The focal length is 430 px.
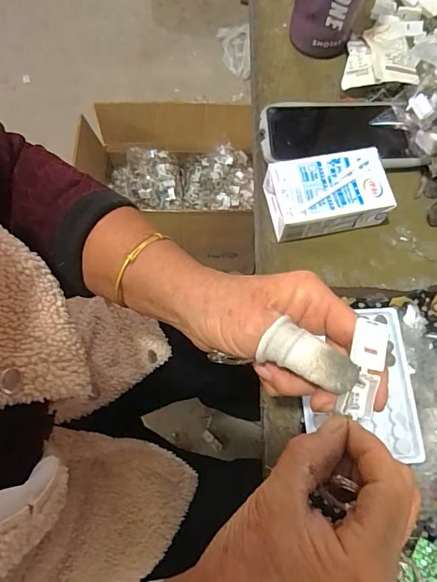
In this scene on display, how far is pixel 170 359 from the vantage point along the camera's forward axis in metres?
0.54

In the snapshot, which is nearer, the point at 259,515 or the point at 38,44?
the point at 259,515

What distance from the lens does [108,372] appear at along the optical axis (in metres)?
0.45

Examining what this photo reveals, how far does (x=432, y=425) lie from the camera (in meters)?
0.36

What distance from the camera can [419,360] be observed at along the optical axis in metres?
0.38

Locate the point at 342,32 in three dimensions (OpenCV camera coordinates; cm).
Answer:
(13.6, -28.3, 46.6)

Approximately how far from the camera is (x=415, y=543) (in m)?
0.33

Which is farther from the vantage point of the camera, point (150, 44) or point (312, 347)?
point (150, 44)

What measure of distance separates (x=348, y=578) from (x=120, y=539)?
0.35 meters

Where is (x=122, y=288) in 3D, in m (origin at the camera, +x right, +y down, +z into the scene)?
(-0.069, -0.002, 0.307)

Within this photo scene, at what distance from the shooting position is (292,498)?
8.03 inches

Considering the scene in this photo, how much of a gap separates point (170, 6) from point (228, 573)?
171.7 cm

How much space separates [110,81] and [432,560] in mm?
1497

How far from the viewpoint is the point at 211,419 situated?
1.04m

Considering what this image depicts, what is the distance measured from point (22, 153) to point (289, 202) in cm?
22.7

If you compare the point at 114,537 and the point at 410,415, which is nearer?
the point at 410,415

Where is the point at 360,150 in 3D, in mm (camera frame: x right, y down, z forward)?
(135, -134, 407)

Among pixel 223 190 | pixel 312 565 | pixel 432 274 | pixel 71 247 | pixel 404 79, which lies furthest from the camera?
pixel 223 190

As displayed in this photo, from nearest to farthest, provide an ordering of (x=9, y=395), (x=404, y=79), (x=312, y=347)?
1. (x=312, y=347)
2. (x=9, y=395)
3. (x=404, y=79)

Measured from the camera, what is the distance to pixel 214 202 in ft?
3.28

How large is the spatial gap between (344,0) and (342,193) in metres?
0.20

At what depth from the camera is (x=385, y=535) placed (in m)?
0.19

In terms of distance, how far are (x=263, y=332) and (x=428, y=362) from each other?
21.8 centimetres
